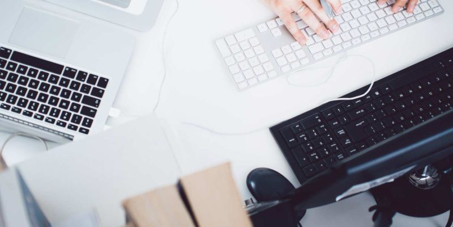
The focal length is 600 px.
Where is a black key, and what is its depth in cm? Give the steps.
Pixel: (37, 62)
Opposite edges: (11, 55), (62, 70)
Size in the image = √((62 - 11)² + (70 - 55)²) = 53 px
Actual size ≈ 9.1 cm
Distance from the camera = focal length × actual size / size in the image = 600 × 9.1 / 53 = 103.0 cm
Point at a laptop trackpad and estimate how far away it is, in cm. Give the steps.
Pixel: (44, 32)
Opposite edges: (15, 27), (73, 38)
Size in the image = √((73 - 15)² + (38 - 27)²) = 59 px
Actual size ≈ 10.5 cm
Distance from the camera = focal length × actual size / size in the image = 600 × 10.5 / 59 = 106.8 cm
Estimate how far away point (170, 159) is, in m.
0.868
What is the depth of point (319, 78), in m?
1.154
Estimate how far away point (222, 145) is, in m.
1.083
